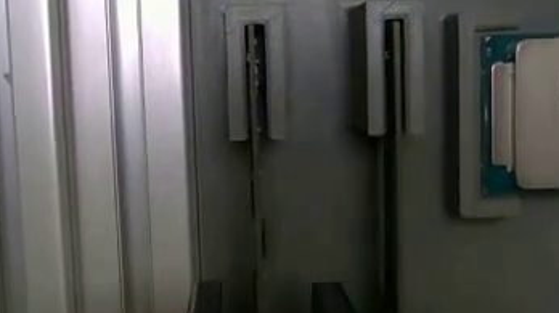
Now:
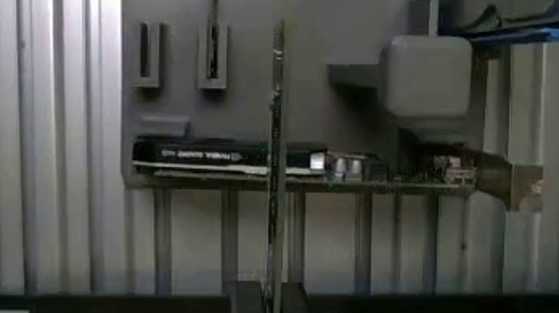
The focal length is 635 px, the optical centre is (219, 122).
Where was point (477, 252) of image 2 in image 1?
out of view
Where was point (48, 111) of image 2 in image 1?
out of view
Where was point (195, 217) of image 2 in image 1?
out of view
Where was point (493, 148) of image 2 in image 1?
out of view
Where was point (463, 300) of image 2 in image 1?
out of view
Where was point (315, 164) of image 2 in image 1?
out of view
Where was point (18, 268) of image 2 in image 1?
out of view
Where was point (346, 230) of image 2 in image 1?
out of view
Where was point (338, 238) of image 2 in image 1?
out of view
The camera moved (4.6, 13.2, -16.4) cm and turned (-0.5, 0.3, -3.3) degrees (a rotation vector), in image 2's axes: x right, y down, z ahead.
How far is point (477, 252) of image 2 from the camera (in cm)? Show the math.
Same point in image 1: out of view, so can't triangulate
Depth by eye: about 37.0 cm
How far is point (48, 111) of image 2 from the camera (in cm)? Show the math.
Same point in image 1: out of view, so can't triangulate
Depth by eye: about 36.5 cm
